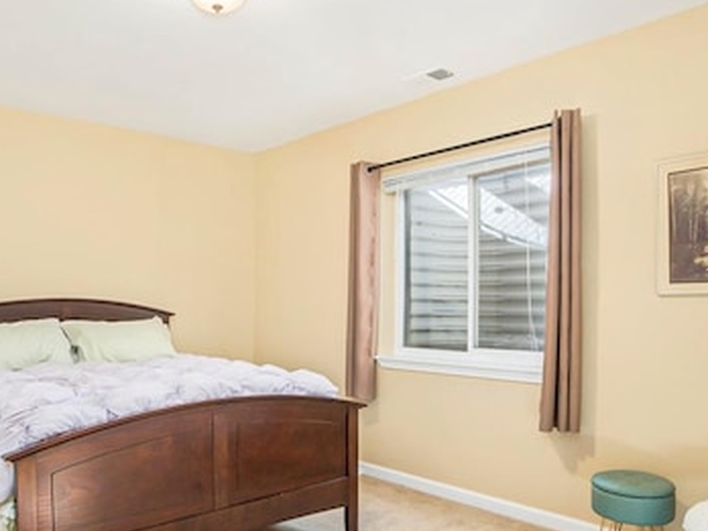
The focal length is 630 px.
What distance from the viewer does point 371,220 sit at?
13.9ft

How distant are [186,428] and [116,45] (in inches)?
77.9

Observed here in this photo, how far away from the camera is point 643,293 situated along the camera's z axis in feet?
10.1

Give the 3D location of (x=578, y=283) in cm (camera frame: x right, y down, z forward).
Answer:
(108, 10, 322)

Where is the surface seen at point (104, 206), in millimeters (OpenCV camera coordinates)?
(-1828, -430, 4420)

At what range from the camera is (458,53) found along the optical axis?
3.42 metres

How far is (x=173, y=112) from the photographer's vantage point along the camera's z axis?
423 cm

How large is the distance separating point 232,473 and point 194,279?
2557 millimetres

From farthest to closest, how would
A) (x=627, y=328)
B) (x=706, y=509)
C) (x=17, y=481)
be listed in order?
1. (x=627, y=328)
2. (x=706, y=509)
3. (x=17, y=481)

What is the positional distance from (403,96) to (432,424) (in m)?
2.04

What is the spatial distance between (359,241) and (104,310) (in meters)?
1.86

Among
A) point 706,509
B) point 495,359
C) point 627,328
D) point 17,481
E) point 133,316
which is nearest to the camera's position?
point 17,481

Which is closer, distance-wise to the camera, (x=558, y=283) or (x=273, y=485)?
(x=273, y=485)

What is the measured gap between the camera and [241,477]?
262cm

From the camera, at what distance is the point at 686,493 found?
2.90m

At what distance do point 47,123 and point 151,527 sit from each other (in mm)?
3051

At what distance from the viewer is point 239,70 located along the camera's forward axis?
3.52m

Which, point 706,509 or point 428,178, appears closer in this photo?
point 706,509

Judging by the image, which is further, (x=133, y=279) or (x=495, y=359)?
(x=133, y=279)

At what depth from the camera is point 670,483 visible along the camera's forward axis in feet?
9.13

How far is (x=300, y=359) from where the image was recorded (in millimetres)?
4812

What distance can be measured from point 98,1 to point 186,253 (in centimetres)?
244

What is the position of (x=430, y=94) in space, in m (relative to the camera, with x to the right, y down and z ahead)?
(0.45, -1.04, 4.02)
